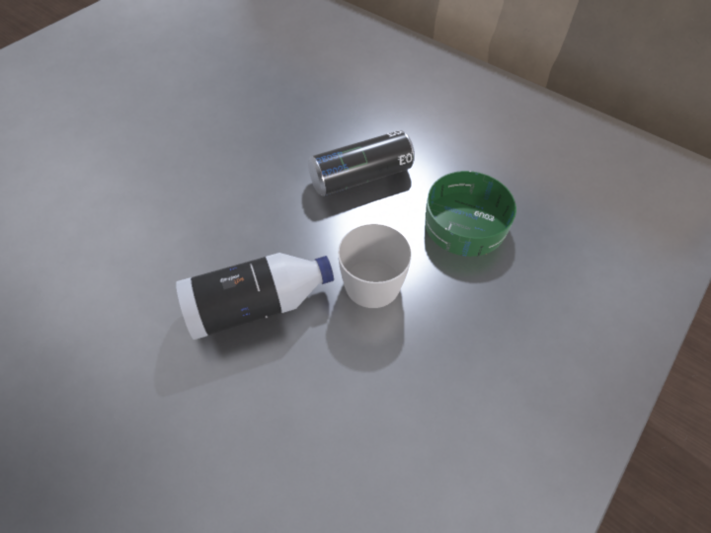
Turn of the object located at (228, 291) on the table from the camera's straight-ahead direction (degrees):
69
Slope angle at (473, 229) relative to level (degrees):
0
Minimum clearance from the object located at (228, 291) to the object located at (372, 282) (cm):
0.8
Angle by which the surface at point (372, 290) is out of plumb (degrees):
4
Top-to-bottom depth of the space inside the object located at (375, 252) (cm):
6.0
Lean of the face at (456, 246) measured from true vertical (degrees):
4
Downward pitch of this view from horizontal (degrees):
56
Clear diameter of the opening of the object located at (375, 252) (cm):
7.6
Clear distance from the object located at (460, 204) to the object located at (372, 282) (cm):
5.9
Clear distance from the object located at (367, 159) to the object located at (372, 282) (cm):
9.9
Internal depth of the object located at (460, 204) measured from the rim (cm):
3.7
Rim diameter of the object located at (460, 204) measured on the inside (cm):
10.5
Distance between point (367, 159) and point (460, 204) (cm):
13.5
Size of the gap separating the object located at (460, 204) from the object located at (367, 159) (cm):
4.9
